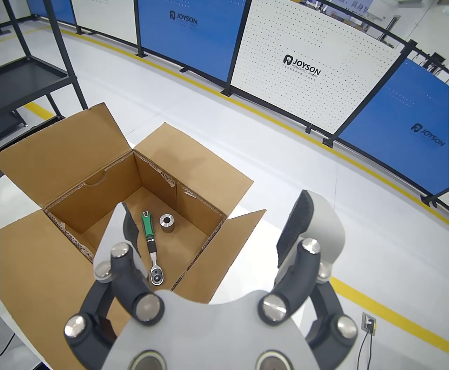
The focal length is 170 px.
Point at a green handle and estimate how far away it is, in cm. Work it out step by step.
Pixel: (147, 223)
Edges: (145, 211), (150, 237)
Size in pixels = √((150 − 145)² + (237 − 211)²) = 26 px
Physical size ≈ 7.6 cm
Distance = focal length × physical size / size in pixels = 170 × 7.6 / 26 = 49.7 cm
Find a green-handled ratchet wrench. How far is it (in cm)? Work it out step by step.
Pixel: (156, 275)
Edges: (144, 211), (158, 285)
Size in pixels = √((158 − 144)² + (285 − 211)²) = 75 px
Physical size ≈ 19.3 cm
Distance = focal length × physical size / size in pixels = 170 × 19.3 / 75 = 43.7 cm
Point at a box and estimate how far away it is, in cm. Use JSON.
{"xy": [78, 166], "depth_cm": 36.0}
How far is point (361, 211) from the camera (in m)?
1.54
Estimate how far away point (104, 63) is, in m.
2.13
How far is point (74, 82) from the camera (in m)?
0.67
